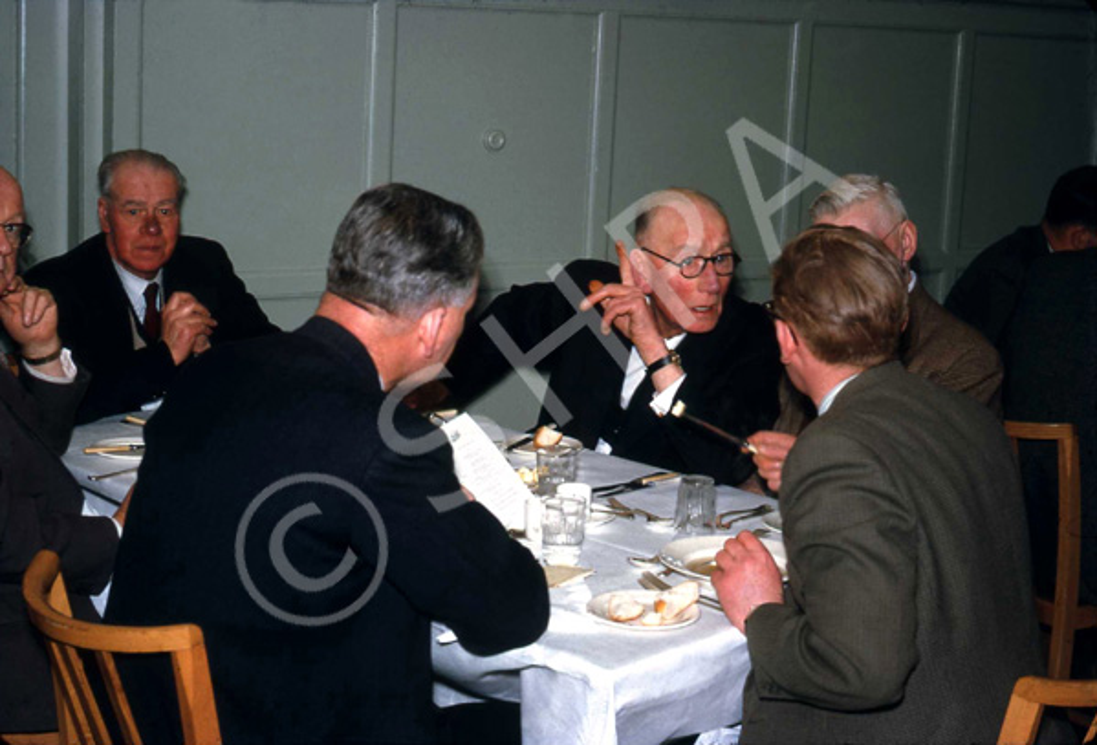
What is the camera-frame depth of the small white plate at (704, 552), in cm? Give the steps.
Opposite edges: (658, 557), (786, 557)
Actual span parallel to the image plane ≈ 23.0 cm
Span in pixels = 786 − 658 = 128 px
Focal length ≈ 1250 px
Distance = focal length × actual span / span in pixels = 1250 × 23.0 / 128 = 224.6 cm
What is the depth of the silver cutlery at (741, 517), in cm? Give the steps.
Opposite edges: (716, 524), (774, 508)
Actual span parallel to the image plane ≈ 12.3 cm
Span in pixels = √((774 − 716)² + (524 − 508)²) = 60 px
Distance = focal length × actual span / span in pixels = 1250 × 12.3 / 60 = 256.2 cm
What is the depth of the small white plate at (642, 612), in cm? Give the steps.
Opposite edges: (587, 609), (698, 609)
Actual span parallel to the image plane ≈ 17.3 cm
Span in pixels = 698 − 587 = 111 px
Distance = focal length × actual span / span in pixels = 1250 × 17.3 / 111 = 194.8 cm
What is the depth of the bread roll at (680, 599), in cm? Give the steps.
Opposite edges: (656, 600), (698, 600)
Actual span parallel to the image plane ≈ 6.5 cm
Span in pixels = 698 − 656 = 42 px
Distance = focal length × actual span / span in pixels = 1250 × 6.5 / 42 = 193.5 cm
